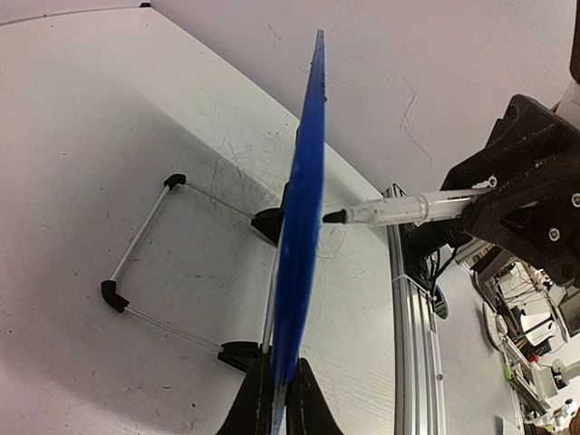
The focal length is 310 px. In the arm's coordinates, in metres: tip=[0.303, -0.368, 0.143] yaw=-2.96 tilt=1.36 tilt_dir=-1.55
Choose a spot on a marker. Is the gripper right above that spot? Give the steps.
Marker: at (446, 204)
Where the gripper would land: (160, 414)
Gap right in the image ≈ 0.018 m
Gap up in the image ≈ 0.033 m
Image right, in the arm's axes = (cos(yaw), sin(yaw)) = (cos(-2.96), sin(-2.96)) = (-0.984, -0.181)
Image up, in the arm's axes = (-sin(yaw), cos(yaw)) = (0.181, -0.984)
Move = gap right × image right + gap up × image up = 0.018 × (-0.984, -0.181) + 0.033 × (0.181, -0.984) = (-0.012, -0.036) m
Goal = tip + move = (0.303, -0.368) + (-0.012, -0.036) = (0.291, -0.404) m
Length of the move = √((-0.012)² + (-0.036)²) = 0.038 m
Lined up (within 0.02 m)? 0.038 ≥ 0.02, so no
